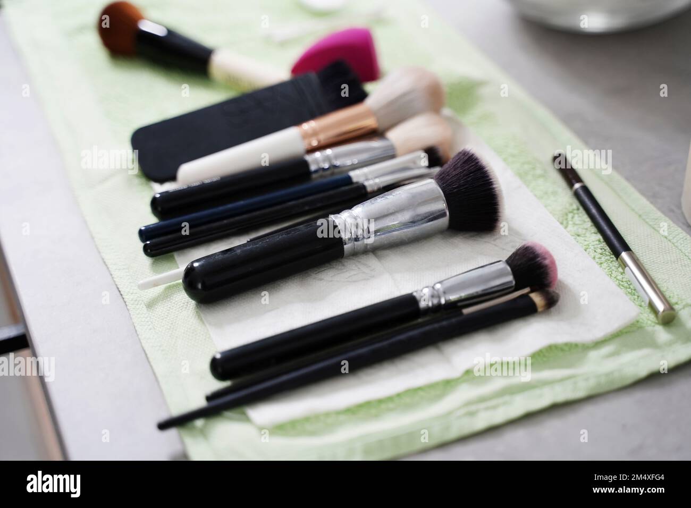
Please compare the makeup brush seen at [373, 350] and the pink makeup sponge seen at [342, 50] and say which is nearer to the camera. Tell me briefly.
Pretty sure it's the makeup brush.
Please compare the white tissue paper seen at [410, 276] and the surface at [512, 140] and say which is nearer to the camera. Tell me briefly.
Pretty sure it's the white tissue paper seen at [410, 276].
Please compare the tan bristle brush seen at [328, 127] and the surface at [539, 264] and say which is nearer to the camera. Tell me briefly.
Pretty sure it's the surface at [539, 264].
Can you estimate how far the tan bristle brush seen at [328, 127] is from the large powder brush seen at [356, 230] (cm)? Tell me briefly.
~8.3 cm
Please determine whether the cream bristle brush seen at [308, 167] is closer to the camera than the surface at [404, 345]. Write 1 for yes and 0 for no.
0
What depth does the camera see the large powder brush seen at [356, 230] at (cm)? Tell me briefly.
Looks like 46.7 cm.
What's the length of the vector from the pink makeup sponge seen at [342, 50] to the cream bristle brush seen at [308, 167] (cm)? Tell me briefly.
They're about 9.7 cm apart.
